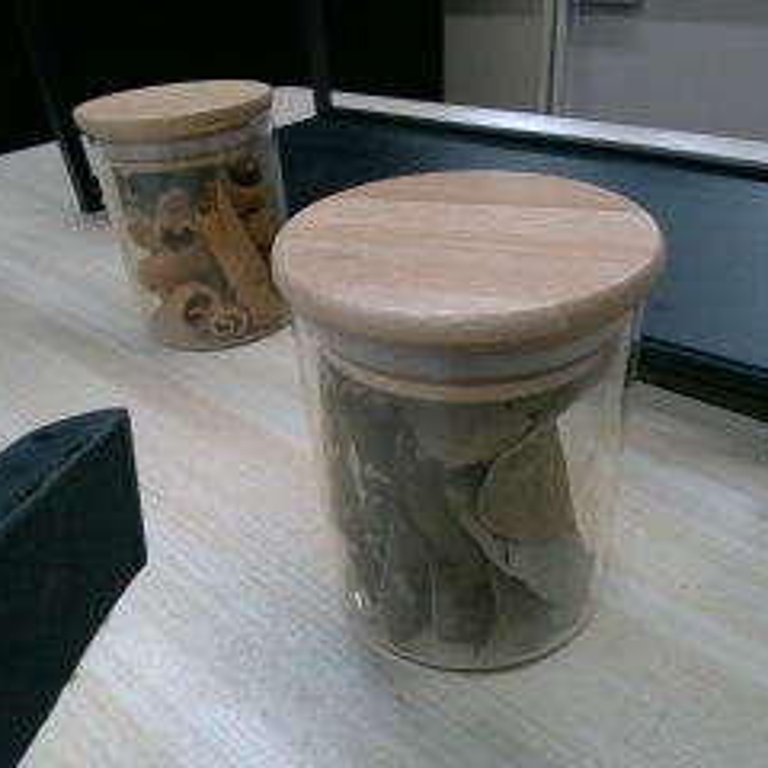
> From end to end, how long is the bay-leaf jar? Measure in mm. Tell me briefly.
The span of the bay-leaf jar along its longest direction is 103 millimeters.
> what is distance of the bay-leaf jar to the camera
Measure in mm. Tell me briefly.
The bay-leaf jar lies at roughly 111 millimeters from the camera.
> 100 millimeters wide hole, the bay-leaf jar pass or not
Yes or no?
Yes.
